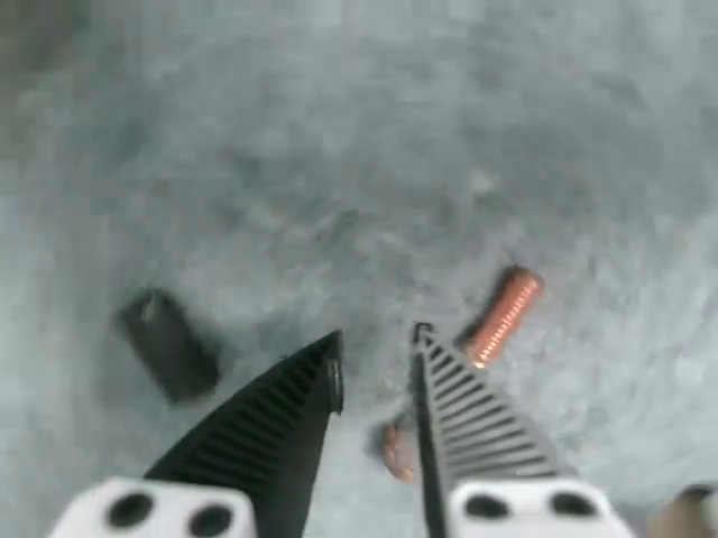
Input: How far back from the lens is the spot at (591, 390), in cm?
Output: Roughly 15.1 cm
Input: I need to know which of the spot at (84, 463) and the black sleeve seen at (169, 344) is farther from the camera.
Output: The spot at (84, 463)
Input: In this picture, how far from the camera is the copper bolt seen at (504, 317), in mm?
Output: Roughly 139 mm
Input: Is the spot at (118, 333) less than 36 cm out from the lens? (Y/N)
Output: Y
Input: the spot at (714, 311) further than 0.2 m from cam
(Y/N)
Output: N
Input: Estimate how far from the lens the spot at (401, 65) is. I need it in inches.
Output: Roughly 4.6 in
